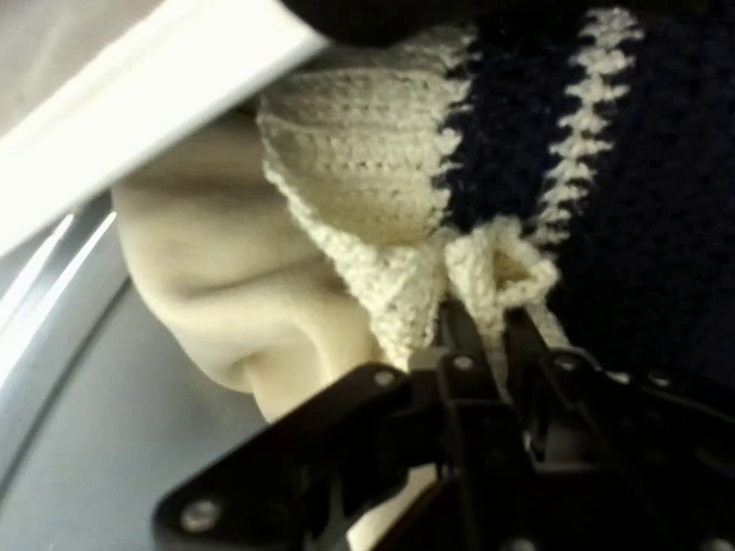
Q1. I want to know how far the smooth beige cloth near (220, 291) is from the camera. Measure in millimetres.
A1. 199 millimeters

Q2. Between the surface at (609, 132) and the surface at (76, 431), which is at greater depth?
A2. the surface at (76, 431)

Q3. The surface at (65, 311) is how far from the camera, in millimetres?
A3. 252 millimeters

Q4. How distant is the surface at (150, 66) from the smooth beige cloth near (220, 291), in millimetres?
A4. 107 millimeters

Q5. Give me the depth of the surface at (150, 66). Measure in millimetres.
A5. 102 millimeters

Q6. Please report the distance between the lens and the surface at (673, 96). Measure in millimetres.
A6. 142 millimeters

